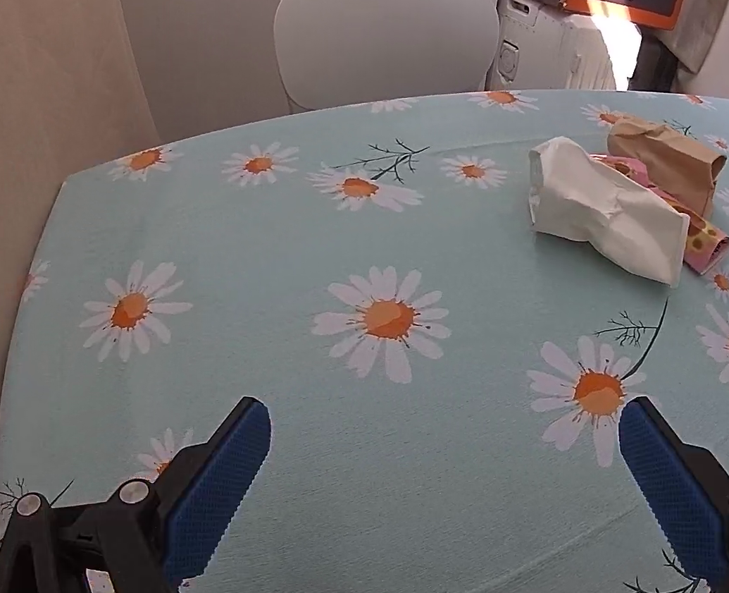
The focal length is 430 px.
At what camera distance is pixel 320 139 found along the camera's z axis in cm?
29.7

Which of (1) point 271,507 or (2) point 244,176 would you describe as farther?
(2) point 244,176

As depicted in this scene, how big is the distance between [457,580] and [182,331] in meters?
0.157

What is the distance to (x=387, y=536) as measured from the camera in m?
0.134

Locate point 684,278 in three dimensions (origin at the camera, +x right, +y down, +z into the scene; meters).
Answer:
(0.183, -0.009, 0.201)

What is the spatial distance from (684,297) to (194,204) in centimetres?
29.6

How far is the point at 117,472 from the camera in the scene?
0.488ft

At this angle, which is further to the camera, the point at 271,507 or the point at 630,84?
the point at 630,84

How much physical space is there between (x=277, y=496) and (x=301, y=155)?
21.9 centimetres

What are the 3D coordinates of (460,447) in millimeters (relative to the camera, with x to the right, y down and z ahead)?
(35, 57, 154)

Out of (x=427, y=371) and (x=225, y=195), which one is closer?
(x=427, y=371)

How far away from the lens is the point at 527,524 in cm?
13.2

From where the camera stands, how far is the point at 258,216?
24.4 centimetres

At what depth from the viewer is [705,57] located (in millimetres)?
791

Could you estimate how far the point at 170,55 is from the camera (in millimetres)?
848

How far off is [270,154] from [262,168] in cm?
1.7

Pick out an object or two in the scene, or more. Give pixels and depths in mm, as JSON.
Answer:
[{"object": "crumpled white paper bag", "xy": [606, 213], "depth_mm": 190}, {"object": "crushed brown paper bag", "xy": [666, 153], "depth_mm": 220}, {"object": "pink snack wrapper", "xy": [701, 237], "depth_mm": 186}]

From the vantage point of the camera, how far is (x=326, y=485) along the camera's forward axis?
0.484 ft
